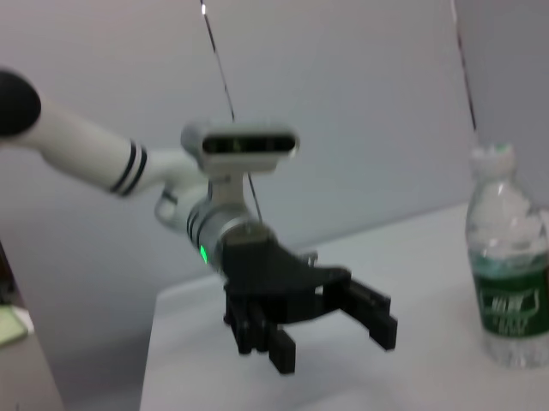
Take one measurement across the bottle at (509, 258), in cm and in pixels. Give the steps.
True span ≈ 17.8 cm
Edge pixels: (494, 146), (524, 367)
Apparent span = √((524 - 494)² + (367 - 146)²) = 223 px
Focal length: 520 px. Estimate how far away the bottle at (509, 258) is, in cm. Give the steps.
Depth = focal length × true span / apparent span = 520 × 17.8 / 223 = 41.5 cm
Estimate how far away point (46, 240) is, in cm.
83.9
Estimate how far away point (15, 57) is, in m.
0.781
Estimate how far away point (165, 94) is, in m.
0.823
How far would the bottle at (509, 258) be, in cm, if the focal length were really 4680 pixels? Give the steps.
Depth = focal length × true span / apparent span = 4680 × 17.8 / 223 = 373.6 cm
